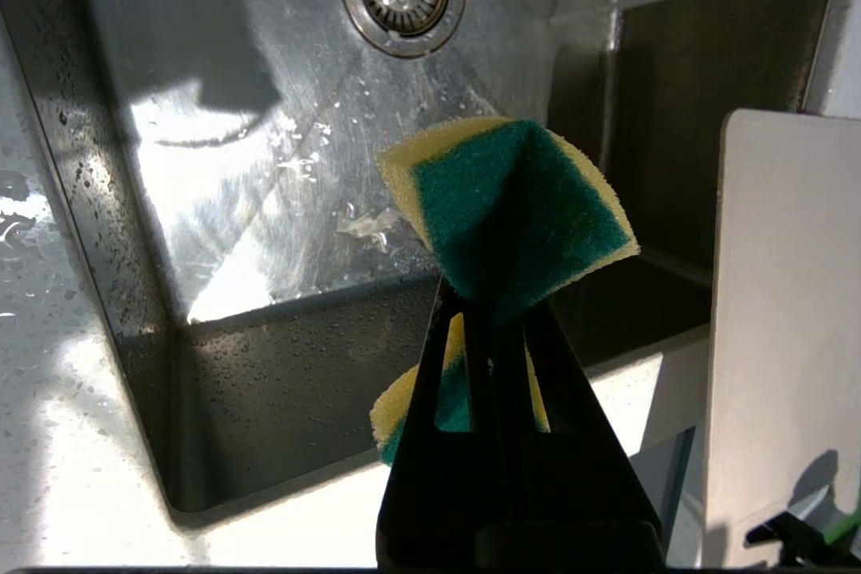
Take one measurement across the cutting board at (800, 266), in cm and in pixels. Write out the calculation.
Real size ~ 32.8 cm
Edges: (783, 509), (811, 116)
Size in pixels = sqrt((811 - 783)**2 + (509 - 116)**2) = 394 px
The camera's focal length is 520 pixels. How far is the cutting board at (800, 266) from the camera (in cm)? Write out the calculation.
Depth = focal length * real size / size in pixels = 520 * 32.8 / 394 = 43.3 cm
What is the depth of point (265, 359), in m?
0.414
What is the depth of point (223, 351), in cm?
42.4
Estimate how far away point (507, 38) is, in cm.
50.8
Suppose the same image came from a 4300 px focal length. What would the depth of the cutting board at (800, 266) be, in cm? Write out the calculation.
Depth = focal length * real size / size in pixels = 4300 * 32.8 / 394 = 358.0 cm
